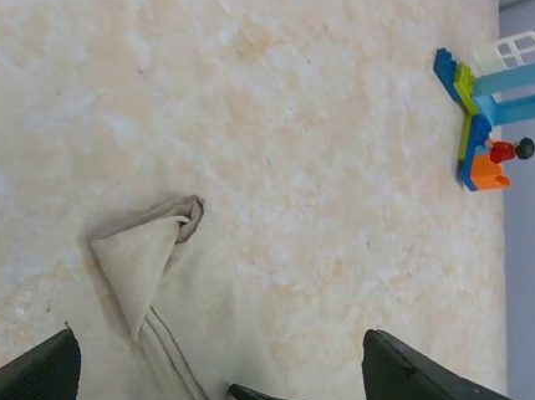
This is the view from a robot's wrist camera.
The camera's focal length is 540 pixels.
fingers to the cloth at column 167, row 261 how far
The gap from the gripper tips to the cloth at column 167, row 261 is around 19.7 cm.
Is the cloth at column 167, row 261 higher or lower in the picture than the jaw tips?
The cloth at column 167, row 261 is higher in the picture.
